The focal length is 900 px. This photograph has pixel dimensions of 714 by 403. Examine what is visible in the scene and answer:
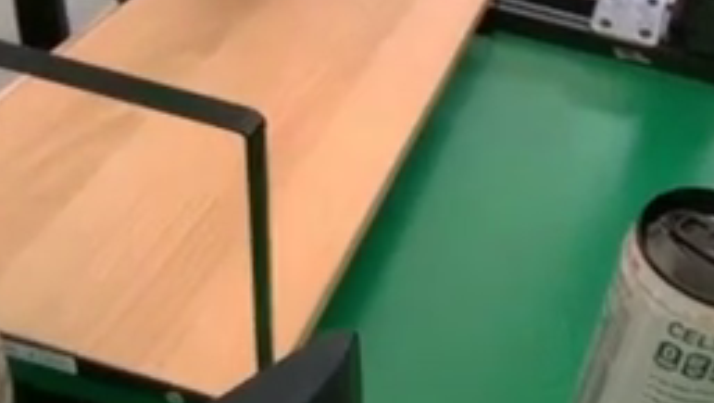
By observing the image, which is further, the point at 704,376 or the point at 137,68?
the point at 137,68

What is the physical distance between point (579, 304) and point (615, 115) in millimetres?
192

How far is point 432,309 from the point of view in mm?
463

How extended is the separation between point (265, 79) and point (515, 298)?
189 millimetres

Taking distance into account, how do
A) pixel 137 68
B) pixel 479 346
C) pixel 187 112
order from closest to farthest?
pixel 187 112 → pixel 479 346 → pixel 137 68

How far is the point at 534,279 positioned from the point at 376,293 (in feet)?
0.289

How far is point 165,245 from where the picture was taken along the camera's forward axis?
0.416m

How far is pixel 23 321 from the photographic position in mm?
381

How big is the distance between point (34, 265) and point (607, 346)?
0.803 feet

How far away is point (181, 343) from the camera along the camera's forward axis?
0.375 meters

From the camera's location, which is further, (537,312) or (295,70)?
(295,70)

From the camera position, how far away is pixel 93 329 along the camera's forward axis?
0.378m

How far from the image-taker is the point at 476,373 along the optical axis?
0.432 metres

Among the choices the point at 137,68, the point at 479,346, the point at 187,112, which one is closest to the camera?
the point at 187,112

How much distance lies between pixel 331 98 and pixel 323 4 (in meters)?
0.109

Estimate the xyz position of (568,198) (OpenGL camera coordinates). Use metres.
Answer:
(0.131, 0.002, -0.540)

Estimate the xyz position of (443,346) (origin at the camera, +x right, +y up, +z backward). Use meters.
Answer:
(0.044, -0.072, -0.445)

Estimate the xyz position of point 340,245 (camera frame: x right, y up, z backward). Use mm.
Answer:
(-6, -21, -424)

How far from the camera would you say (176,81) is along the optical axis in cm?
51.4

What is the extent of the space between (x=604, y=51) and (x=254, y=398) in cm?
63.0

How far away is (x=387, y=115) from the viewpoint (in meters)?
0.507

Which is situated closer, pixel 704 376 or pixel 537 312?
pixel 704 376

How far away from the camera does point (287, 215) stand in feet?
1.433
